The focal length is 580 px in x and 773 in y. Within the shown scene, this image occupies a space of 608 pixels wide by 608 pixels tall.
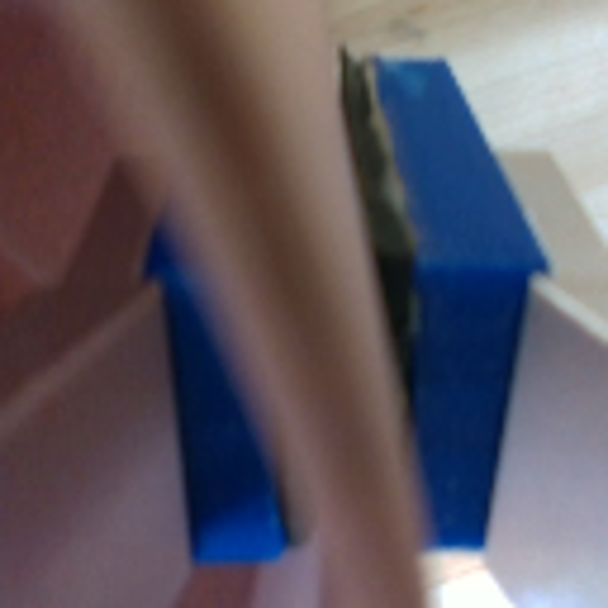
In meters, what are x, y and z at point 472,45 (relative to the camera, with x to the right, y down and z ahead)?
(0.030, -0.034, 0.104)

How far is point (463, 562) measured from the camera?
0.460 feet

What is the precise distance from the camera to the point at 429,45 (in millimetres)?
104

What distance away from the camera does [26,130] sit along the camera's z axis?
101 millimetres

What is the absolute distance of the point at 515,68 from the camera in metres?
0.105

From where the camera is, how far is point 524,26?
0.339 ft

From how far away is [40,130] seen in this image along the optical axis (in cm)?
10.1

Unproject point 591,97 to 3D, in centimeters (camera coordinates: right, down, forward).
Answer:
(5.1, -2.7, 10.5)

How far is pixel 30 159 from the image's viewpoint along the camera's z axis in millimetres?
103

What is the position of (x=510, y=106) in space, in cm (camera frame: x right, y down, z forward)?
(3.7, -2.6, 10.6)

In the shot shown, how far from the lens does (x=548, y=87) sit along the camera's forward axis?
10.5cm

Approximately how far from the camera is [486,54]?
0.343 ft
